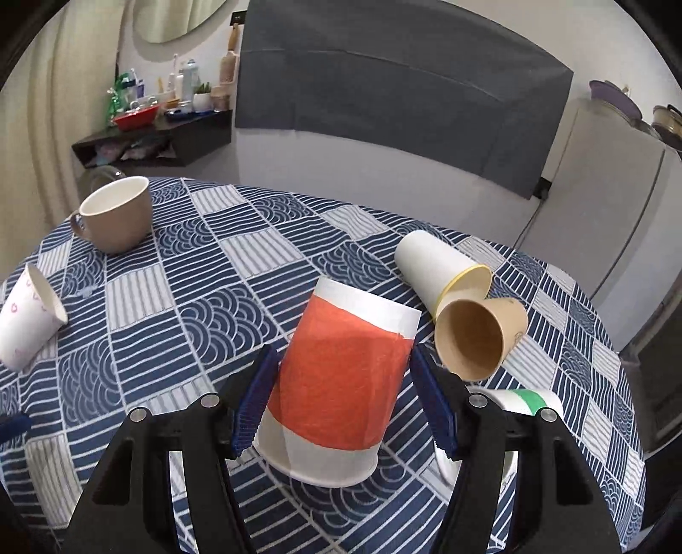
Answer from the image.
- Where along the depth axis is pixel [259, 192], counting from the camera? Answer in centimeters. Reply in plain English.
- Pixel [259, 192] lies at roughly 39.0 centimeters from the camera.
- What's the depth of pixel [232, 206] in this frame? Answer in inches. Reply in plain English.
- Pixel [232, 206] appears at a camera distance of 13.6 inches.
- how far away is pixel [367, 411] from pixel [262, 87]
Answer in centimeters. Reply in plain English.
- Straight-line distance, pixel [262, 87] to pixel [367, 411]: 97.6 centimeters.
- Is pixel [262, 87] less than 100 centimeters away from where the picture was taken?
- Yep
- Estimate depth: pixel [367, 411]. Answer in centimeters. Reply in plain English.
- Pixel [367, 411] sits 9.9 centimeters from the camera.
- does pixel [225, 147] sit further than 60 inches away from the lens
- Nope
